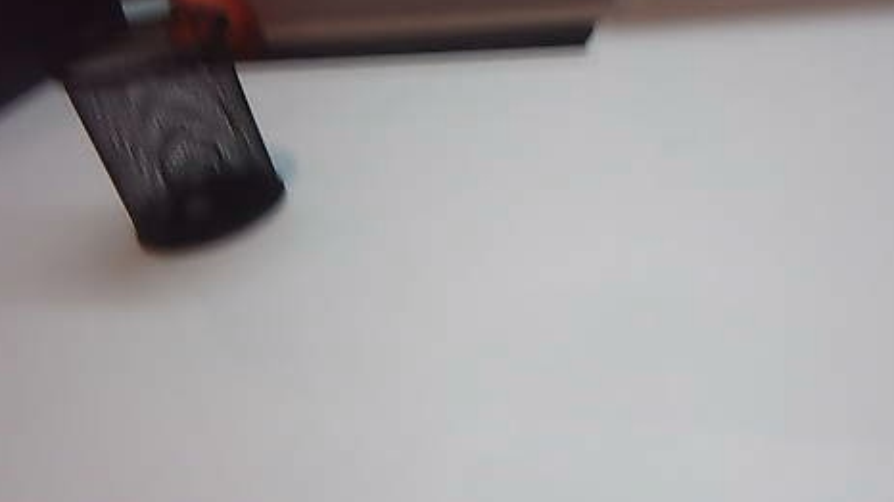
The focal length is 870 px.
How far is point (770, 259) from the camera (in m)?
0.369
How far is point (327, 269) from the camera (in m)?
0.422
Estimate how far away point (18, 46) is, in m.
0.714
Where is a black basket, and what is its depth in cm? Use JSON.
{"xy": [165, 117], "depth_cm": 43.2}
